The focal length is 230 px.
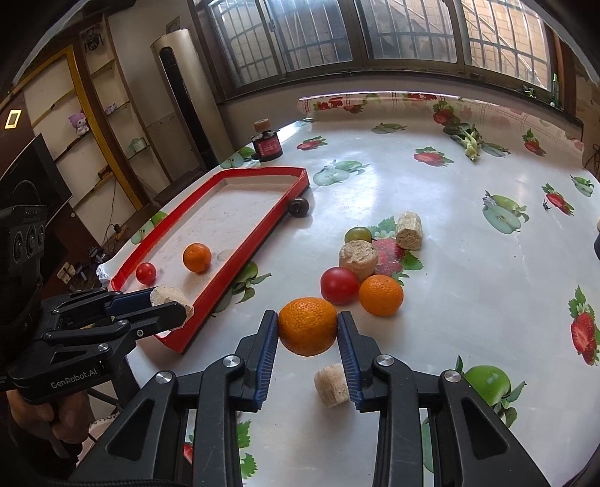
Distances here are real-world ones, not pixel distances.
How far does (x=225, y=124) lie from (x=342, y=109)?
1.829m

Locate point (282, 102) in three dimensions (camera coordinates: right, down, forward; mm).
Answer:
(-182, -1183, 1461)

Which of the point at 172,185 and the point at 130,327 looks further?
the point at 172,185

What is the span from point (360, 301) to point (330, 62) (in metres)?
1.775

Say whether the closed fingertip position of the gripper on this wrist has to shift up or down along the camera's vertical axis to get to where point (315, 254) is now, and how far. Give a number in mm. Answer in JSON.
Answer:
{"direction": "up", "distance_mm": 41}

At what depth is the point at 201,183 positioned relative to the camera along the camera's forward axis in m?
0.439

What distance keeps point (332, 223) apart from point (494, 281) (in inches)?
7.76

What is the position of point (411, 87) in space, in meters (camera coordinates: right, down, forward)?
(0.584, -0.950, 0.924)

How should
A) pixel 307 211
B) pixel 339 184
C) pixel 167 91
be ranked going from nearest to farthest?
pixel 307 211, pixel 339 184, pixel 167 91

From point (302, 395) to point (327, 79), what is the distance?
1611 millimetres

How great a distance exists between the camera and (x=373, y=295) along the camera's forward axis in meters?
0.167

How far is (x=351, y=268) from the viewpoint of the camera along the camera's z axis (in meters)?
0.198

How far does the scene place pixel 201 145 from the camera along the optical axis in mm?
1698

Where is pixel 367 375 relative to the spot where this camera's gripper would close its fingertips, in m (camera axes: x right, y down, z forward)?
(0.021, 0.006, -0.055)

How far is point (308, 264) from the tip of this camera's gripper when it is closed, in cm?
11.4

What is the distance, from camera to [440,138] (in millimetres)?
399

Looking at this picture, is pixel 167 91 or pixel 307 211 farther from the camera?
pixel 167 91

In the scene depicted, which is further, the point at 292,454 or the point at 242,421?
the point at 242,421

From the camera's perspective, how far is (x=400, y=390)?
0.203 ft

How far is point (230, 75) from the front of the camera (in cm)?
159.0

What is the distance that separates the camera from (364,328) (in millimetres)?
178

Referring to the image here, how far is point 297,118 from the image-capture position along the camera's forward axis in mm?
1515

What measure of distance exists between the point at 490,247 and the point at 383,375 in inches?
8.61

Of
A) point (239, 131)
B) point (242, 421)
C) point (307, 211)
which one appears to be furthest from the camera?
point (239, 131)

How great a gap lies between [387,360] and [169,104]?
2.312 metres

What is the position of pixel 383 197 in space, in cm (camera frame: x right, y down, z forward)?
(10.2, -8.0, 28.8)

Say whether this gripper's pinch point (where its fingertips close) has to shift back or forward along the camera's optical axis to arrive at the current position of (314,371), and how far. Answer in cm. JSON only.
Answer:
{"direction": "forward", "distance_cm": 3.4}
